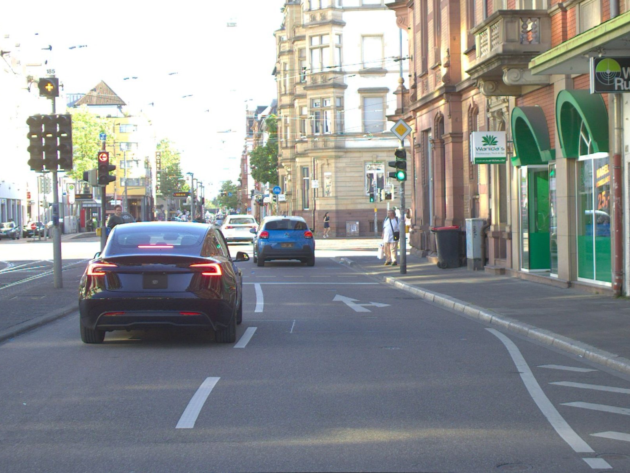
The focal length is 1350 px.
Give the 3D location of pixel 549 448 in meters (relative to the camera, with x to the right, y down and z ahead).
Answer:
(1.53, 1.38, 8.80)

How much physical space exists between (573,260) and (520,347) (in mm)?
10008

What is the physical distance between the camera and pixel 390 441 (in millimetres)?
9171

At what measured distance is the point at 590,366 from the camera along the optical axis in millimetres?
13811

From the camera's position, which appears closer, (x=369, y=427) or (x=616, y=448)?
(x=616, y=448)

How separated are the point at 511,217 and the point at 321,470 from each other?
956 inches

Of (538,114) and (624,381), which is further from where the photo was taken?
(538,114)

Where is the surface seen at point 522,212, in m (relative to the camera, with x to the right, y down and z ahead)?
(4.66, -0.54, 30.22)

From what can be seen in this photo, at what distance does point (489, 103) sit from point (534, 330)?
690 inches

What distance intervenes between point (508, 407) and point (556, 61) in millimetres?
11263

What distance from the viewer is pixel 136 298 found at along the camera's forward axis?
592 inches

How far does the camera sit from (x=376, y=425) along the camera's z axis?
9.98 metres

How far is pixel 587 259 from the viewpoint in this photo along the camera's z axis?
81.9 feet

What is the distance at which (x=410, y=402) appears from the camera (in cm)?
1105

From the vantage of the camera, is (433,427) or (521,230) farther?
(521,230)

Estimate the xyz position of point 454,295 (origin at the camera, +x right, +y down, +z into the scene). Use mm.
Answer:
(2527, 1054, 24486)

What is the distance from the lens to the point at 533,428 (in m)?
9.73

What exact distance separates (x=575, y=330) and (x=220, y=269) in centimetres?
476

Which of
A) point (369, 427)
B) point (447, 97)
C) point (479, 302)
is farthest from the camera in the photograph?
point (447, 97)

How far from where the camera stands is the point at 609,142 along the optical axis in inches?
888

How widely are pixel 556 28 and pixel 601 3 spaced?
223 cm

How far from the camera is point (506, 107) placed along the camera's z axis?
31.7m

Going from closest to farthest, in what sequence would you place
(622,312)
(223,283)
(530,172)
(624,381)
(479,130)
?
(624,381)
(223,283)
(622,312)
(530,172)
(479,130)
